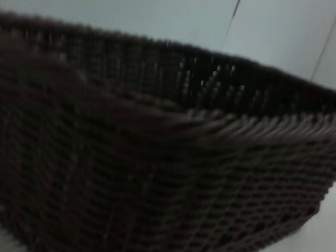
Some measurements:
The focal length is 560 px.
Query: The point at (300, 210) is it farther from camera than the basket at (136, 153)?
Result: Yes
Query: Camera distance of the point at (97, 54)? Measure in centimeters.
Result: Around 45.5 cm.
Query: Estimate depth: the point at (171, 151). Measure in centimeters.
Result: Roughly 25.8 cm.
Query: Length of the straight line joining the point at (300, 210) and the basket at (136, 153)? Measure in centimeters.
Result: It comes to 22.1 cm.
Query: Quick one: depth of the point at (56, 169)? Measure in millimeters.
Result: It's roughly 288 mm from the lens.
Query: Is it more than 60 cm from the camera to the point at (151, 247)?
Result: No
